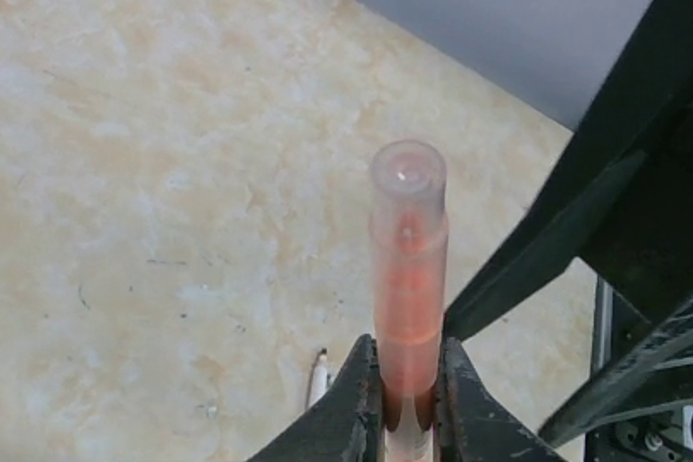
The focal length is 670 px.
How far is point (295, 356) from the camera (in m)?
0.435
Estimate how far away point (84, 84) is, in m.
0.468
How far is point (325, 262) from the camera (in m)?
0.485
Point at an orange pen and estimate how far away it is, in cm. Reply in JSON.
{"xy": [409, 226], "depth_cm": 10.0}
